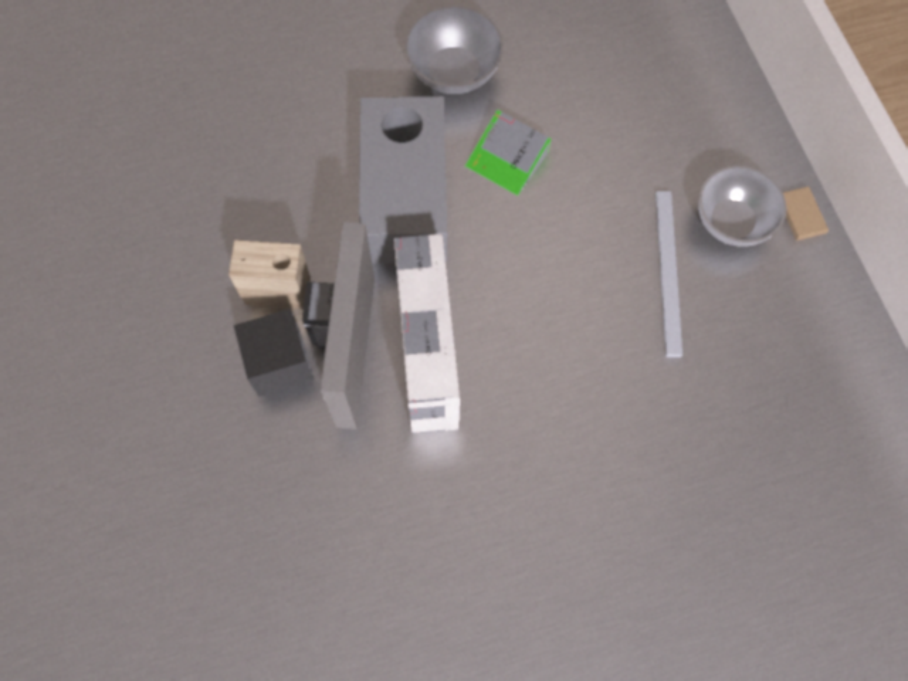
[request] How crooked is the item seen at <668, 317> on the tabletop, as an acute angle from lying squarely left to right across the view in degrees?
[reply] 89
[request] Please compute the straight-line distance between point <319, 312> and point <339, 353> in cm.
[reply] 8
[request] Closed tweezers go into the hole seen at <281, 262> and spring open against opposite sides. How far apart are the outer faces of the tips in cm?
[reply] 2
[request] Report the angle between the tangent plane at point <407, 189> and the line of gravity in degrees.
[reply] 90
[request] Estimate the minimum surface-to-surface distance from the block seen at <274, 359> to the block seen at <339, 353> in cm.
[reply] 3
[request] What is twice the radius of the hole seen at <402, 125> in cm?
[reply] 4
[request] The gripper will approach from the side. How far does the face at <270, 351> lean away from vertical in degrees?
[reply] 90
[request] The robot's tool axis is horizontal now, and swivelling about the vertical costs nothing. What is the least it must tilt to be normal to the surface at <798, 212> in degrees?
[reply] 89
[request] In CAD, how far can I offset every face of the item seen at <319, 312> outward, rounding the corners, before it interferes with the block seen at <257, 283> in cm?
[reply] 1
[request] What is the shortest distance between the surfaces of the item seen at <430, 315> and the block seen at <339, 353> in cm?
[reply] 3
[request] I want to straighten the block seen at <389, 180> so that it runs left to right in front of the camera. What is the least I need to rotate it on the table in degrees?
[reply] 89
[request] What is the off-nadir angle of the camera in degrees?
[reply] 20
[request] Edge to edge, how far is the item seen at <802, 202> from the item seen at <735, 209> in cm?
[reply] 2
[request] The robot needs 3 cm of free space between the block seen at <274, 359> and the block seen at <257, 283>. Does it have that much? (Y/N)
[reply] N.
